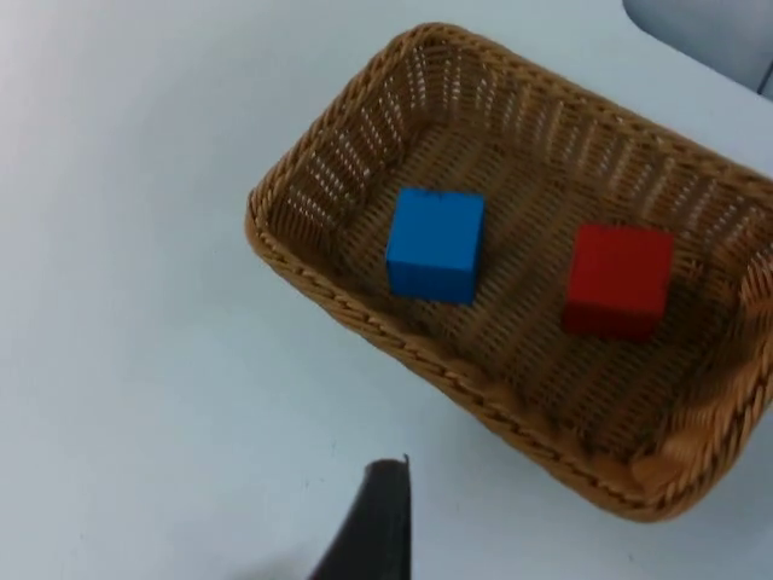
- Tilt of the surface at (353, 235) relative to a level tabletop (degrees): 1
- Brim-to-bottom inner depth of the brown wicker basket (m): 0.06
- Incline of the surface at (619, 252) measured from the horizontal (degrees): 1
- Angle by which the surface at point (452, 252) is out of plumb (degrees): 88
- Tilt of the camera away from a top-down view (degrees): 25
